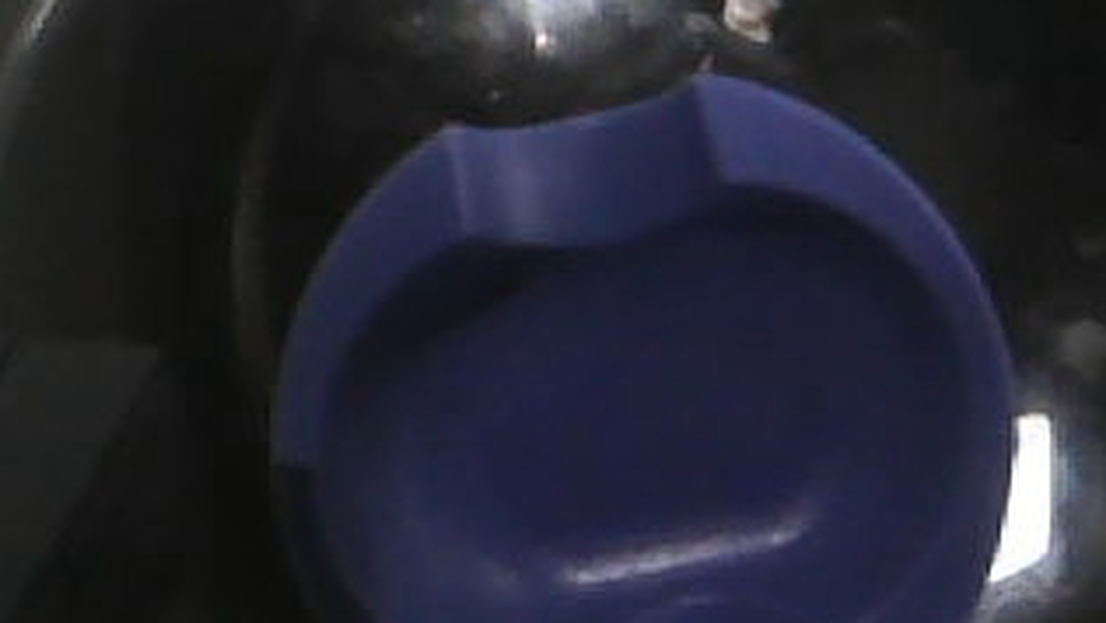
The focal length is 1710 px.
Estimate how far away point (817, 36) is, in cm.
18.3
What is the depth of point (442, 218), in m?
0.138
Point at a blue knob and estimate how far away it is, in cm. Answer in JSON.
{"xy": [642, 414], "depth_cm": 14.1}
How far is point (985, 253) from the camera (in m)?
0.181
